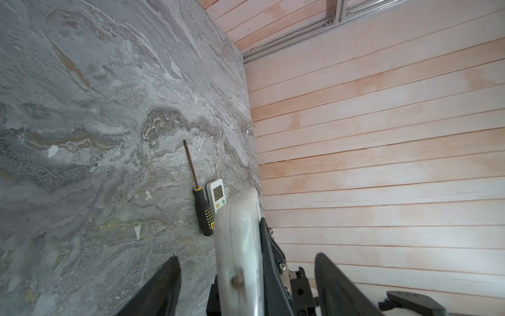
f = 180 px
Question: How deep is the black-and-yellow screwdriver seen at (204, 213) relative to the fingertips, in the gripper's pointing direction?
Answer: 0.220 m

